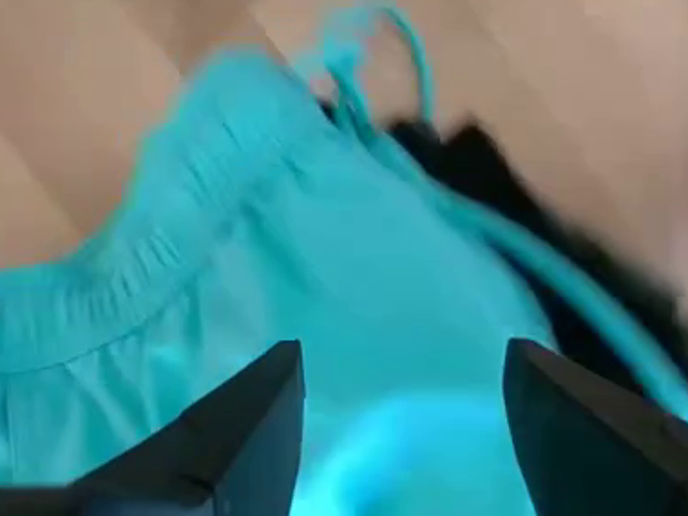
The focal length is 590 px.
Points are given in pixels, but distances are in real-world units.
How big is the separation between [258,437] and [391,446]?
128 millimetres

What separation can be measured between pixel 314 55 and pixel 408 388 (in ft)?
0.67

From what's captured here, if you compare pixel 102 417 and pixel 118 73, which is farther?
pixel 118 73

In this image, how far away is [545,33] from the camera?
1.053ft

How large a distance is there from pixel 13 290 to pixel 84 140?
10.0 cm

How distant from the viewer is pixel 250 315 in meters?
0.22

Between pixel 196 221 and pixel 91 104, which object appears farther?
pixel 91 104

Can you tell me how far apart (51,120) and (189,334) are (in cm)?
16.4

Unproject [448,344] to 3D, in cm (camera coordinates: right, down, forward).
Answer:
(3.4, 2.8, 19.0)

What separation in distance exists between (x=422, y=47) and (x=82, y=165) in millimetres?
194

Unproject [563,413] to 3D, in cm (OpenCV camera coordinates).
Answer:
(3.1, 2.2, 8.1)

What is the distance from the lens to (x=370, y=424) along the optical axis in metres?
0.18

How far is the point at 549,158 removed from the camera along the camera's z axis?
1.066ft

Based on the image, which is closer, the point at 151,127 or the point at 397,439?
the point at 397,439

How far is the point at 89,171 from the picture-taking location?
317 mm

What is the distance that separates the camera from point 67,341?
0.24 meters

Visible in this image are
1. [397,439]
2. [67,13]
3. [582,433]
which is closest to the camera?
[582,433]

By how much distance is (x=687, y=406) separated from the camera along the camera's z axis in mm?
218

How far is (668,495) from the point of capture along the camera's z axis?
0.195 ft

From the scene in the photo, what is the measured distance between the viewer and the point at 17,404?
23.9cm

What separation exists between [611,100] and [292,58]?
0.580 ft

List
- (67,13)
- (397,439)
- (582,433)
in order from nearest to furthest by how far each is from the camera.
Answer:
(582,433)
(397,439)
(67,13)

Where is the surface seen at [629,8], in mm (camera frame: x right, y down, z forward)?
(156, -137, 321)
